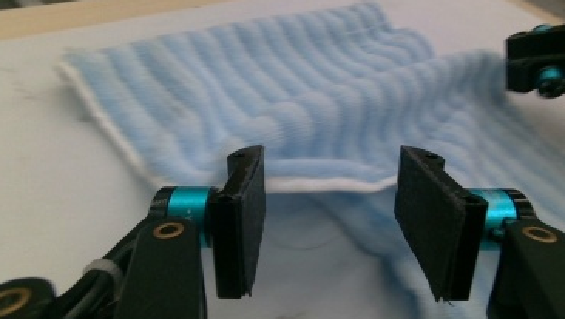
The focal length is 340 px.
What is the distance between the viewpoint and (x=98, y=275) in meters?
0.06

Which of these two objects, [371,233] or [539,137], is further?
[539,137]

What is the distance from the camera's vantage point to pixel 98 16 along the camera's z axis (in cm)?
26.3

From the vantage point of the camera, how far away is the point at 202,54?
0.768ft

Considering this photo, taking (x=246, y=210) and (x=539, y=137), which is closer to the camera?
(x=246, y=210)

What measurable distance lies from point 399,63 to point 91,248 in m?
0.24

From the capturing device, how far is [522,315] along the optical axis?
6.3cm

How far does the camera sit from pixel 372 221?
173 mm

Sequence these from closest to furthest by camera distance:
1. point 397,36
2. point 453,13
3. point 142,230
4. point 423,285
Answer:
point 142,230
point 423,285
point 397,36
point 453,13

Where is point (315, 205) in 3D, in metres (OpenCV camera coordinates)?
(0.018, 0.025, 0.182)

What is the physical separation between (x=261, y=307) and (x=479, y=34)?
1.200 feet

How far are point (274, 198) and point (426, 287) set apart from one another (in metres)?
0.09

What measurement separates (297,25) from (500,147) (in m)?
0.18

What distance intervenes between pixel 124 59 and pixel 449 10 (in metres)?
0.36

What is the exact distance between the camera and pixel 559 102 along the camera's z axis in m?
0.29

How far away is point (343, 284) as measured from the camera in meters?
0.16

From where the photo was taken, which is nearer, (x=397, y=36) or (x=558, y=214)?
(x=558, y=214)

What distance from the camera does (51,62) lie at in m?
0.22

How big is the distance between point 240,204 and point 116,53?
18.3 cm

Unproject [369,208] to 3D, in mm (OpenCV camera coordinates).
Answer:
(46, 26, 175)

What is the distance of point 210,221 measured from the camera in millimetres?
75

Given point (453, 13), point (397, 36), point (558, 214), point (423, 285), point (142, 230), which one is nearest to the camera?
point (142, 230)

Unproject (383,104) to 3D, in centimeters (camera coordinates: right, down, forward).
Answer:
(6.3, -3.5, 20.5)
